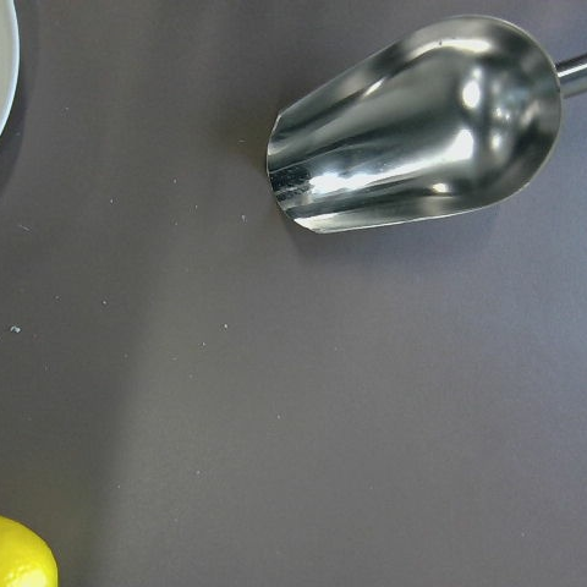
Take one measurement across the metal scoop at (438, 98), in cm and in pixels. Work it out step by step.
True span ~ 9.6 cm
Opposite edges: (413, 33), (480, 208)
Span in the image = sqrt((480 - 413)**2 + (208 - 33)**2) = 187 px
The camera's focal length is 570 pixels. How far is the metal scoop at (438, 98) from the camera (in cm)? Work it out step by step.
Depth = focal length * true span / span in the image = 570 * 9.6 / 187 = 29.3 cm
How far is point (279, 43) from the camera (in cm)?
31.9
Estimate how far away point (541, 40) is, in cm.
32.7
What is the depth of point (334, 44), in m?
0.32
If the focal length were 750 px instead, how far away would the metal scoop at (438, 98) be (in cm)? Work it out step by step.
Depth = focal length * true span / span in the image = 750 * 9.6 / 187 = 38.5 cm
